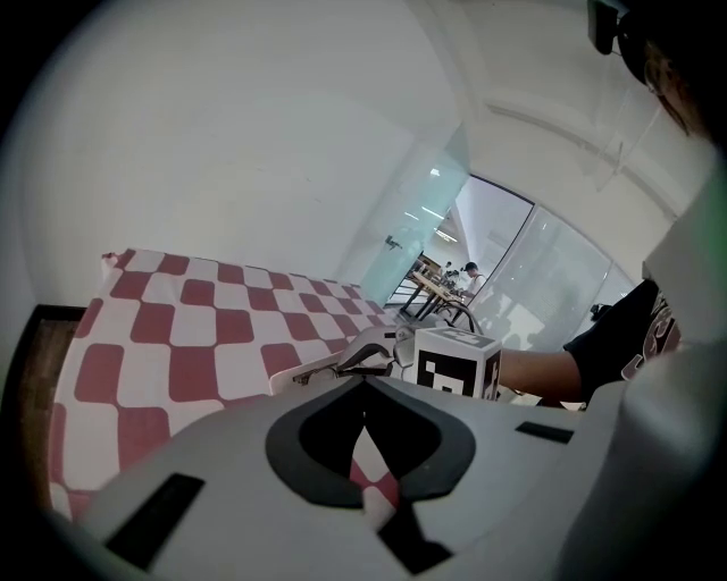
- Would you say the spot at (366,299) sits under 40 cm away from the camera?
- No.
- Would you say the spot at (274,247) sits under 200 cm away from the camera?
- Yes.
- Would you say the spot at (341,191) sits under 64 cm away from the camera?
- No.
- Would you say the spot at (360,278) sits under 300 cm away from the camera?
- Yes.
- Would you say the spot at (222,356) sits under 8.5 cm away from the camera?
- No.
